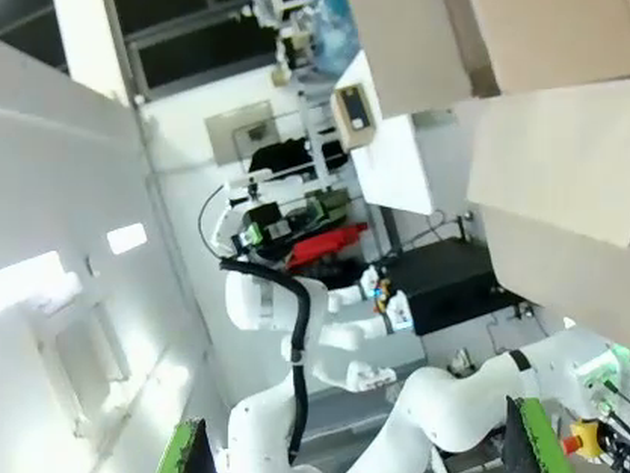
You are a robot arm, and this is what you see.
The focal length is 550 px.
(1) depth of the spot at pixel (x=127, y=275)
Give it in m. Answer in JSON.
Solution: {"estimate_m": 4.10}
(2) the camera and the spot at pixel (x=2, y=74) less than 2 m apart? Answer in JSON.
Solution: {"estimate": false}
(3) Give the depth of the spot at pixel (x=228, y=345) relative to the camera. Give it in m. Answer in JSON.
Solution: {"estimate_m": 6.02}
